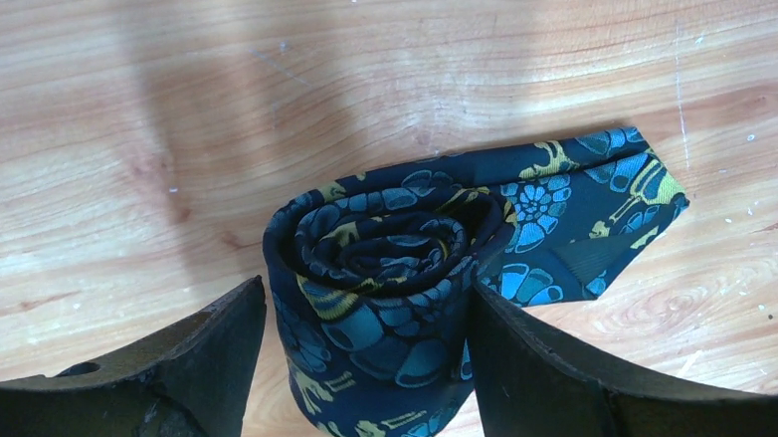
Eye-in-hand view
Is the blue-patterned fabric at (537,215) on the gripper's line, within 3.8 centimetres?

No

